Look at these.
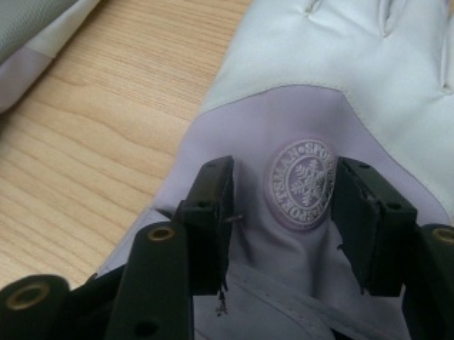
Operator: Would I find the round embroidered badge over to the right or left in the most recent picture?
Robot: right
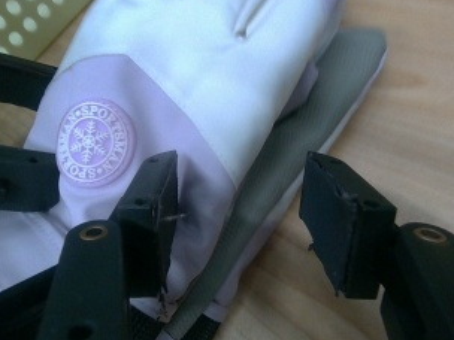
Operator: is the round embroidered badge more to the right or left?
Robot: left
